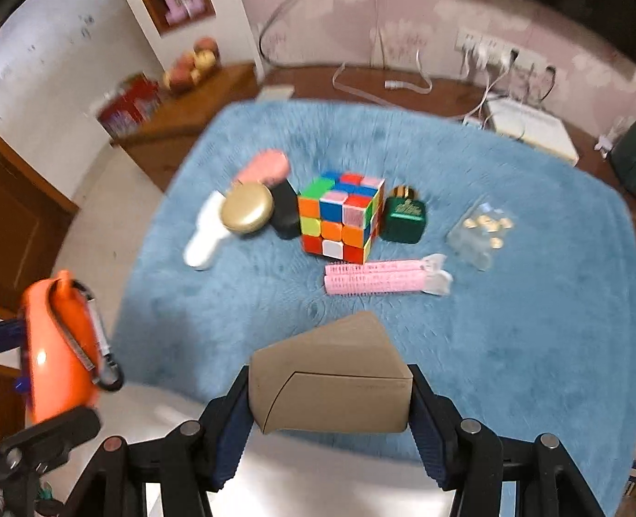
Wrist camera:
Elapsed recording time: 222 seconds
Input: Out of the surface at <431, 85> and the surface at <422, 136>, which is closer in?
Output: the surface at <422, 136>
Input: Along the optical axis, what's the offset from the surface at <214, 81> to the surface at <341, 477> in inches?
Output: -25.4 inches
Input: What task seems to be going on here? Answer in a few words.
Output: Gripping and moving a tan object
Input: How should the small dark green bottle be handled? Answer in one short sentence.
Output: Grip it gently around its body and keep it upright.
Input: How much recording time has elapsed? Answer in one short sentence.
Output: The elapsed recording time is 222 seconds.
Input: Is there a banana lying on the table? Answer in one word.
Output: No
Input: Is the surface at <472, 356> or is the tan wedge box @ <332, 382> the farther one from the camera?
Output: the surface at <472, 356>
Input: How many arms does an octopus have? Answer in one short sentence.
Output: An octopus has eight arms.
